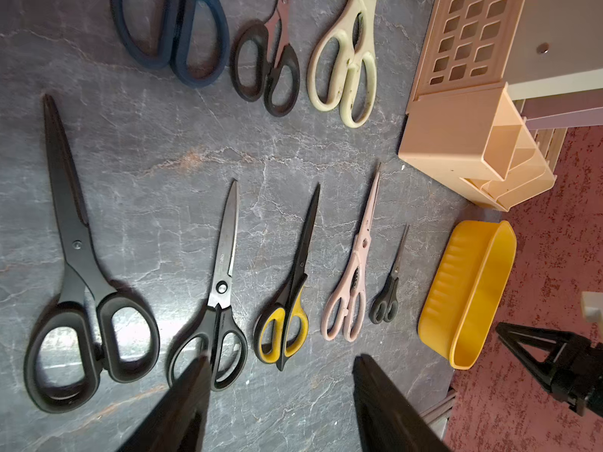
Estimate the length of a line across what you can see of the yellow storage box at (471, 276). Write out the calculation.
Actual size ~ 21.7 cm
Edge pixels: (442, 355), (492, 223)
Size in pixels = sqrt((492 - 442)**2 + (355 - 223)**2) = 141 px
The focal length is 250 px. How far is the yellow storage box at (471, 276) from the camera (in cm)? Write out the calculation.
Distance = focal length * actual size / size in pixels = 250 * 21.7 / 141 = 38.5 cm
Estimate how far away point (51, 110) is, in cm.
13.2
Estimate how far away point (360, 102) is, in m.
0.26
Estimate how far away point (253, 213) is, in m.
0.22
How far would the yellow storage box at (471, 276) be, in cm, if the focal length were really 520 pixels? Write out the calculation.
Distance = focal length * actual size / size in pixels = 520 * 21.7 / 141 = 80.0 cm
